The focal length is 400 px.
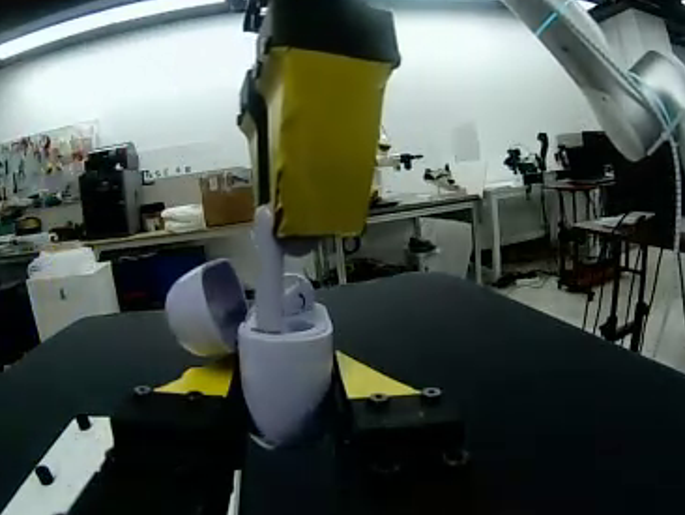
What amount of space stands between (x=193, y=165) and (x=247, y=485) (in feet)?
9.579

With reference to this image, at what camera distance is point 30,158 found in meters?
2.549

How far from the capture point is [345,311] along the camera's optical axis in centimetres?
56.7

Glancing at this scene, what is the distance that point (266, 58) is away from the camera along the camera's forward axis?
0.232 feet

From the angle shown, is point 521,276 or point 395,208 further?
point 521,276

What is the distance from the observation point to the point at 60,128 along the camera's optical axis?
256.5 centimetres

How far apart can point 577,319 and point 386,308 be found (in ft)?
6.781

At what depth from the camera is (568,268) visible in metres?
2.695

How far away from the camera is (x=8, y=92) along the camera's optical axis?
2423mm

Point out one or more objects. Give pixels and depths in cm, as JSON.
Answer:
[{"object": "pale earbud", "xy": [266, 259], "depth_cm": 8.8}]

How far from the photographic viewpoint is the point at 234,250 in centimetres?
289.1

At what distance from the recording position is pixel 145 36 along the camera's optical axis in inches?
103.08

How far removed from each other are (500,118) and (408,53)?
0.997 m

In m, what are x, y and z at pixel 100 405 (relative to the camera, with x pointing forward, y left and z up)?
(0.319, 0.231, -0.156)

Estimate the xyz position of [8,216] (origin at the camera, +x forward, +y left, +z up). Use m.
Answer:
(2.528, 2.890, 0.263)

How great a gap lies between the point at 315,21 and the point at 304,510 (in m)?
0.242

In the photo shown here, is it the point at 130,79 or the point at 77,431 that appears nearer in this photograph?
the point at 77,431

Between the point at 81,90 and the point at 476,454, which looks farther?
the point at 81,90
